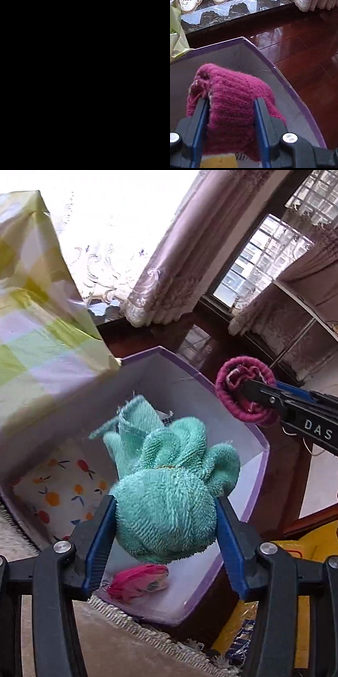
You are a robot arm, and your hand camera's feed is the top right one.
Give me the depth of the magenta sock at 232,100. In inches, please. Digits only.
4.3
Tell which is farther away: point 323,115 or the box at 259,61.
point 323,115
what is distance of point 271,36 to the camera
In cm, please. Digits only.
116.9
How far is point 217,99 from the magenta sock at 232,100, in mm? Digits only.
9
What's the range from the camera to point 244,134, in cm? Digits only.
11.1
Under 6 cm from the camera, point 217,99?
no
